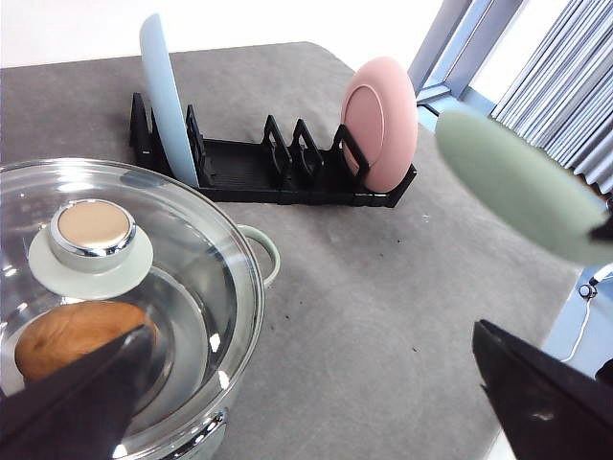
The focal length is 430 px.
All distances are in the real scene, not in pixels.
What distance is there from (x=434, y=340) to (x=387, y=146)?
0.27 m

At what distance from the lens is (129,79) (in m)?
0.72

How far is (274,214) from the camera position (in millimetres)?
626

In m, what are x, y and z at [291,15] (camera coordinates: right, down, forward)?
(-0.064, -0.501, 1.026)

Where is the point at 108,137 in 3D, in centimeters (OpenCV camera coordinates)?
(-29.2, -12.8, 60.8)

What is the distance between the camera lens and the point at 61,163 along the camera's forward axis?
354mm

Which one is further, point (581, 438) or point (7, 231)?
point (7, 231)

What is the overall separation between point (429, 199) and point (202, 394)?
0.62 meters

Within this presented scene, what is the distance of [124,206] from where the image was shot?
15.00 inches

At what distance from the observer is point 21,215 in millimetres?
338

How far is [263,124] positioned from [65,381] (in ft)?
2.42

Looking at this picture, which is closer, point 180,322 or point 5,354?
point 5,354

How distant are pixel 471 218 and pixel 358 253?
0.29 metres

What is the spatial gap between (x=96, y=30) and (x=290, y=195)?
417 millimetres

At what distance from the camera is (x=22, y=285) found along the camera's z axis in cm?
36.1

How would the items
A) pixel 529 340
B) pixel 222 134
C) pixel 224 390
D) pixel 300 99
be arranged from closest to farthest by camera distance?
pixel 224 390 < pixel 529 340 < pixel 222 134 < pixel 300 99

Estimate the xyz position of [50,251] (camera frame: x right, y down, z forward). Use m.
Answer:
(-0.164, 0.014, 0.267)

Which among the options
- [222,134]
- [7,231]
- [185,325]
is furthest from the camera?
[222,134]

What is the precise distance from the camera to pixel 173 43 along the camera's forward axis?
83.2 centimetres

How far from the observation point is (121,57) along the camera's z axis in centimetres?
76.0

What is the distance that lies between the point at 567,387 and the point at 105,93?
2.432 ft

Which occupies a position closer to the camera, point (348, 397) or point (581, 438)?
point (581, 438)

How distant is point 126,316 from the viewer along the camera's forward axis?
0.33 meters
